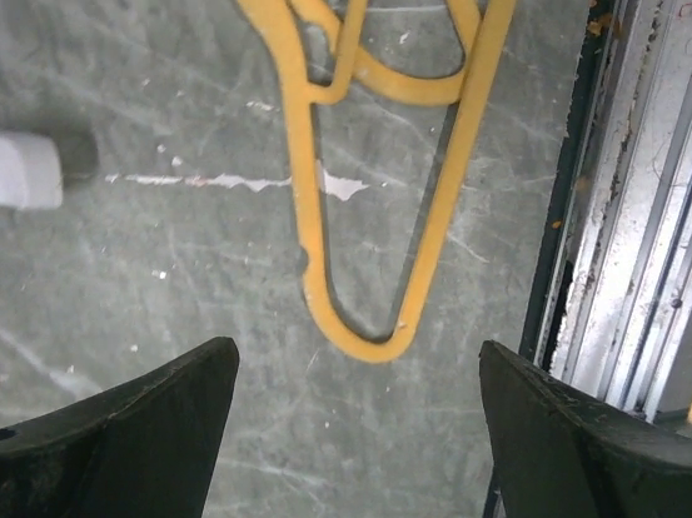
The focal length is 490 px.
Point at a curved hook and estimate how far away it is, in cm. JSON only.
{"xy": [268, 9], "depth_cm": 21.1}
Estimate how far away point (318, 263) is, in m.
0.26
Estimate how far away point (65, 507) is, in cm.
6.8
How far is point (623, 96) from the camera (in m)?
0.25
